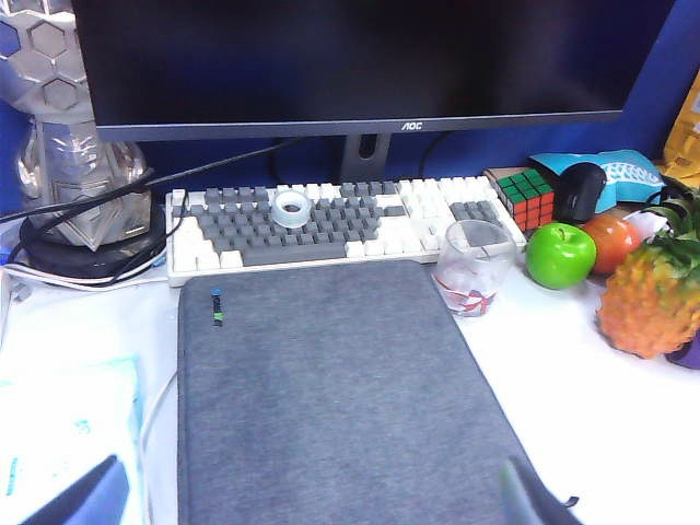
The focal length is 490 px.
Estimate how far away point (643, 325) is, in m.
0.529
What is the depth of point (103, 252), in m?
0.524
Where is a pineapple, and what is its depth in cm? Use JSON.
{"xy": [650, 301], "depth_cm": 51.5}
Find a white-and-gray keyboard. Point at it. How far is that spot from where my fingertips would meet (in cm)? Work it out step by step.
Where the fingertips would meet: at (310, 462), depth: about 9.5 cm
White-and-gray keyboard: at (361, 221), depth: about 60.8 cm
Ahead = object depth - fingertip depth = 60.8 - 9.5 = 51.3 cm
Right of the fingertips: about 1.2 cm
Down from the fingertips: about -9.0 cm
Straight-line distance = sqrt(ahead^2 + right^2 + down^2) = sqrt(51.3^2 + 1.2^2 + (-9.0)^2) = 52.1 cm
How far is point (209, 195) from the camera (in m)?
0.595
